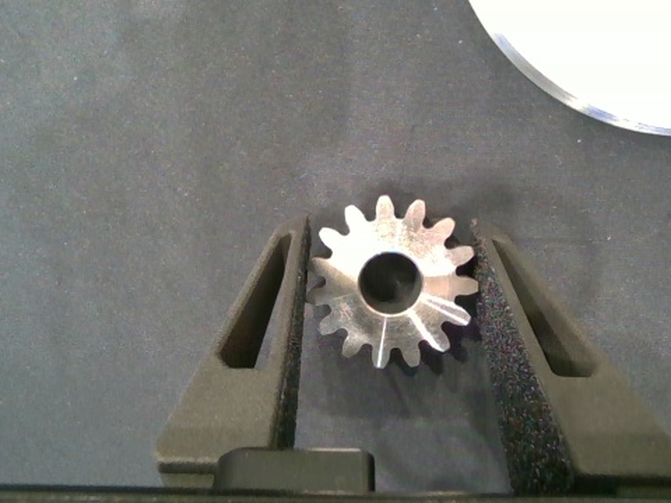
### Measure how far the spot at 530,411 and the spot at 174,348 are from each other.
A: 0.201 meters
B: 0.101 meters
C: 0.051 meters
D: 0.399 meters
B: 0.101 meters

### Who's closer to the camera, the spot at 530,411 or the spot at 81,365?
A: the spot at 81,365
B: the spot at 530,411
B: the spot at 530,411

### Tell me the distance from the camera to the spot at 174,348.
A: 0.087 meters
B: 0.137 meters
B: 0.137 meters

### Straight-line distance, the spot at 218,225 to the spot at 38,57?
A: 0.033 meters
B: 0.344 meters
C: 0.071 meters
D: 0.157 meters
C: 0.071 meters

### From where this photo was taken, how far away is the spot at 218,225?
A: 0.292 meters
B: 0.133 meters
B: 0.133 meters

